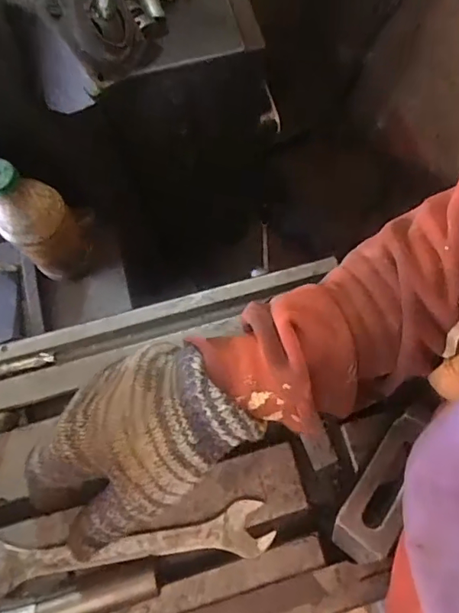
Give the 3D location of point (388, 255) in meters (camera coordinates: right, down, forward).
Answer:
(0.103, -0.034, 0.317)

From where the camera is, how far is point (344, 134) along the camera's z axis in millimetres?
1087

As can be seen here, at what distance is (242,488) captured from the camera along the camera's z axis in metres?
0.389

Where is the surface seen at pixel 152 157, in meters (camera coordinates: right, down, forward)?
(-0.177, -0.344, 1.104)

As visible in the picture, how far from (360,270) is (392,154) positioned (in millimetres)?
886

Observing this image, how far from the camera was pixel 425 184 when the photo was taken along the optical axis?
1.117 m

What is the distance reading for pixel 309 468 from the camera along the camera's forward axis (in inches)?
16.58

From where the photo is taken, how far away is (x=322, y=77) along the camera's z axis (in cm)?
99.9

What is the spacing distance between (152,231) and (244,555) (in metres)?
0.938

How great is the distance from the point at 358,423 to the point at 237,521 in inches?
4.58

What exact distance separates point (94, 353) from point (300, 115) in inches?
33.72

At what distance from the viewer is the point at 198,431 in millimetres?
299

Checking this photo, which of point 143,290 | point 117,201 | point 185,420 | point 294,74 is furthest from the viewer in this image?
point 143,290

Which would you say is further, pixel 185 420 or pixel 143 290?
pixel 143 290

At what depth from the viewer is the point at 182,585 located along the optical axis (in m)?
0.372

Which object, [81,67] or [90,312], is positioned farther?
[90,312]

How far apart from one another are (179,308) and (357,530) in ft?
0.687

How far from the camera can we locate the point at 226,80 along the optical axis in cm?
97.6

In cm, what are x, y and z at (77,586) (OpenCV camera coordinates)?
(-10.2, 18.6, 36.0)

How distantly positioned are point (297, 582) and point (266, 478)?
7.0 centimetres

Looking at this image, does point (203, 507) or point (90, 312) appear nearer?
point (203, 507)

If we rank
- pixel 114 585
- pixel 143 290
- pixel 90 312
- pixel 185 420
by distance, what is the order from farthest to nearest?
pixel 143 290 → pixel 90 312 → pixel 114 585 → pixel 185 420

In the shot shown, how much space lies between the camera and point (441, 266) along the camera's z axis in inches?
11.77
